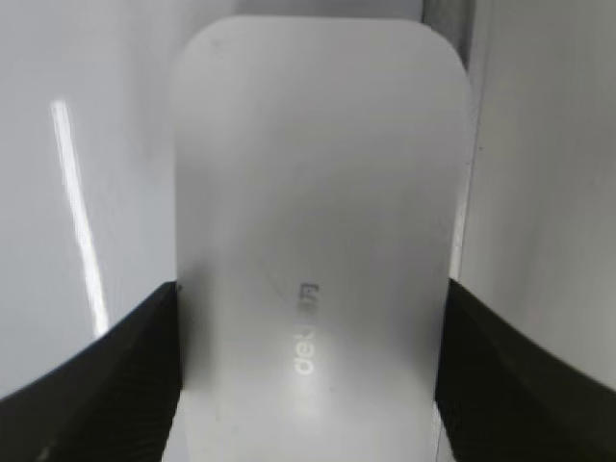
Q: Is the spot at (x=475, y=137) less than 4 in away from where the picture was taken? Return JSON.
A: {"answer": false}
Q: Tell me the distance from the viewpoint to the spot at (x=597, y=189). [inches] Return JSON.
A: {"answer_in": 5.6}
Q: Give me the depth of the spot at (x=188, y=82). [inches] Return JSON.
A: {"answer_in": 3.9}
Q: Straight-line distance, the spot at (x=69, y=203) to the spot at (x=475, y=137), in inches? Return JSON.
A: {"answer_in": 5.2}
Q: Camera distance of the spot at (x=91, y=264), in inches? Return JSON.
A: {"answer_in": 6.5}
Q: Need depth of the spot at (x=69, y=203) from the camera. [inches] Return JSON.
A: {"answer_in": 6.3}
